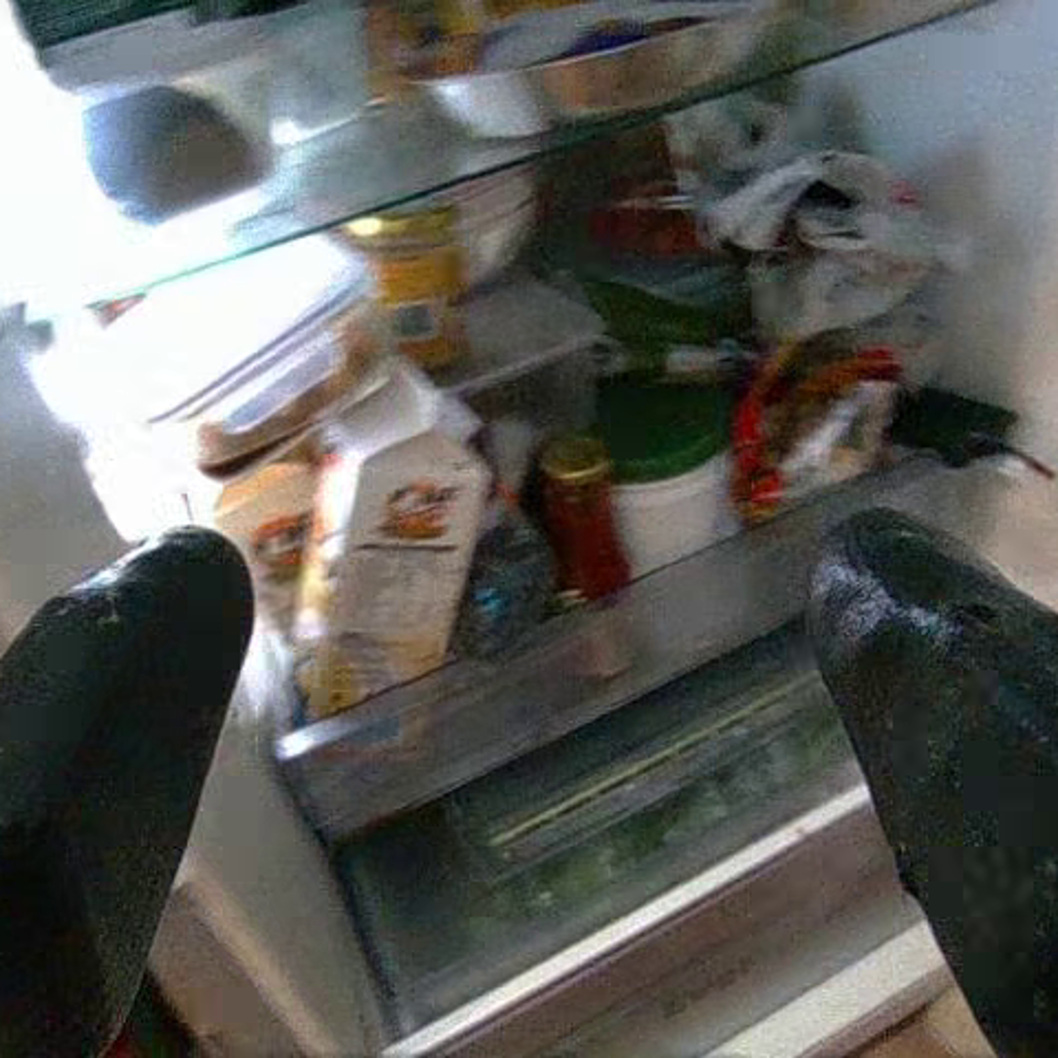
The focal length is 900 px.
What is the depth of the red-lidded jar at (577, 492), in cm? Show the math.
Physical size ~ 9.8 cm
Edges: (567, 434), (597, 599)
Size in the image = sqrt((597 - 567)**2 + (599 - 434)**2) = 168 px
Distance = focal length * physical size / size in the image = 900 * 9.8 / 168 = 52.5 cm
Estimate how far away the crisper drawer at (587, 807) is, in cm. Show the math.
Physical size ~ 11.4 cm
Edges: (556, 744), (640, 914)
Size in the image = sqrt((640 - 556)**2 + (914 - 744)**2) = 190 px
Distance = focal length * physical size / size in the image = 900 * 11.4 / 190 = 54.0 cm
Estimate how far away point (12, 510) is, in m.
0.26
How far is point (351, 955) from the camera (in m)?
0.49
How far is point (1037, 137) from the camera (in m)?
0.45
